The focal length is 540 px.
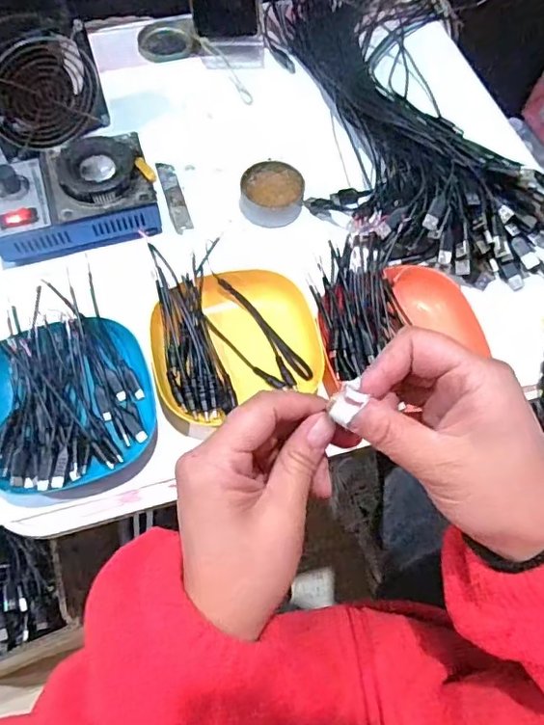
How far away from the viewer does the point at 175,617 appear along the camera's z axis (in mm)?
245

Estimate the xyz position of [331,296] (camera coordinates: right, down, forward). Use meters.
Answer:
(0.051, -0.057, 0.471)

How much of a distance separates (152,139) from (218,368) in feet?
0.92

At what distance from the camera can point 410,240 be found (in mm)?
504

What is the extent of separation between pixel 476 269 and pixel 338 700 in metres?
0.38

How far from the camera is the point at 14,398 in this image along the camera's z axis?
43.4 cm

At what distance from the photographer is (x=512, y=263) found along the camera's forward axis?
0.52 meters

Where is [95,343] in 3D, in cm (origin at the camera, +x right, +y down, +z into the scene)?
(-14.8, -1.6, 45.4)

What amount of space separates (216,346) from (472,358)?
26.7cm

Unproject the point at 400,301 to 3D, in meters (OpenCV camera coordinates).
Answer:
(0.117, -0.055, 0.492)

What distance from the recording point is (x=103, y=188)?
1.633 ft

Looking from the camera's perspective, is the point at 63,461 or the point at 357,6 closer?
the point at 63,461

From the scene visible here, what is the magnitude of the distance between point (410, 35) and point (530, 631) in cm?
66.7

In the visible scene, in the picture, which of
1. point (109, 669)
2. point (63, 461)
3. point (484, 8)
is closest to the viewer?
point (109, 669)

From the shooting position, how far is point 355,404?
25.5 cm

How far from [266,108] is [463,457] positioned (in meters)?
0.50

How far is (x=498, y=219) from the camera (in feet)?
1.64

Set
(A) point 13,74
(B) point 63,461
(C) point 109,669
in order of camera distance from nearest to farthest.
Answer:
(C) point 109,669 < (B) point 63,461 < (A) point 13,74

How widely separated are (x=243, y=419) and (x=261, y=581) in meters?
0.07

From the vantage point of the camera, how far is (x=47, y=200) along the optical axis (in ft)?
1.61

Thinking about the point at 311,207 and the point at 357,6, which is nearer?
the point at 311,207

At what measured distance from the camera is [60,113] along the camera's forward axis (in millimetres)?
549

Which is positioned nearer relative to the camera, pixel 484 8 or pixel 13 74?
pixel 13 74
